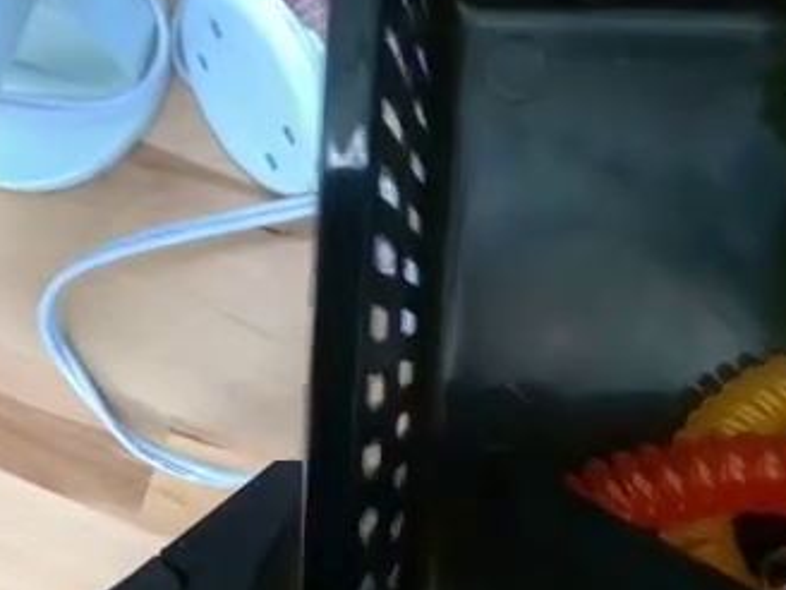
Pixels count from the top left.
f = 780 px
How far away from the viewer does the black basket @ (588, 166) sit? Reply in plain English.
The image puts the black basket @ (588, 166) at a depth of 11.7 cm.
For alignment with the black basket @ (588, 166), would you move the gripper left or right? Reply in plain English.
With respect to the fingers, the black basket @ (588, 166) is located on the right.
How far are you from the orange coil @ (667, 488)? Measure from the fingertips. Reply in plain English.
Straight-line range from the fingertips to the orange coil @ (667, 488): 3.5 cm.
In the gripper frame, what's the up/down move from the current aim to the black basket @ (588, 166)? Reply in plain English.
Relative to where the jaws point in the wrist view, the black basket @ (588, 166) is 4.1 cm up.
